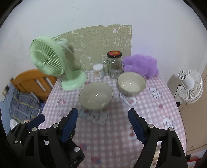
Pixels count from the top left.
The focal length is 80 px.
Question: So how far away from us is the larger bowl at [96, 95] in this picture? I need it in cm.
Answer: 33.9

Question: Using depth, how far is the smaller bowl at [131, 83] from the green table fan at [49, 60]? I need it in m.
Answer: 0.366

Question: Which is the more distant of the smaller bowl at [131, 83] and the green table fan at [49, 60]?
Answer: smaller bowl

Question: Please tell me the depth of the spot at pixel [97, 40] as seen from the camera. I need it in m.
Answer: 0.383

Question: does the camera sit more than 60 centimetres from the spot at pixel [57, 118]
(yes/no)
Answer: No.

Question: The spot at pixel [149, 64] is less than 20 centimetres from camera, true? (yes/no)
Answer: No.

